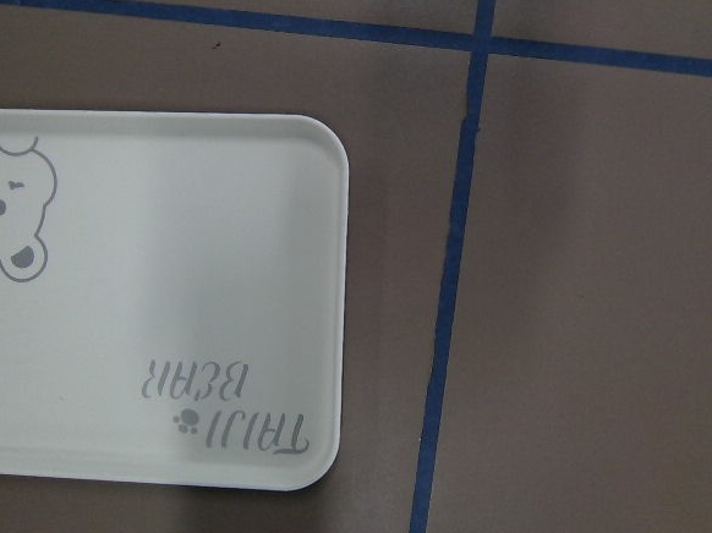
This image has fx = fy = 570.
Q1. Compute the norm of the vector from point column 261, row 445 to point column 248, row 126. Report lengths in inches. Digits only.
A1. 7.6

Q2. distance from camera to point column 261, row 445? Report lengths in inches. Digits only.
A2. 13.6

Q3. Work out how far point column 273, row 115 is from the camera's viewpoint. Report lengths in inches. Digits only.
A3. 13.4

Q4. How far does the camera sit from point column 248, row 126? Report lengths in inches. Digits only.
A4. 13.5

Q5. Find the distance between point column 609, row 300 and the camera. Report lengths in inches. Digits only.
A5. 13.2

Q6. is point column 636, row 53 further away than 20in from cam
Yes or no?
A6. no

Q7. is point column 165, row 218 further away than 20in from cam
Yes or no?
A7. no

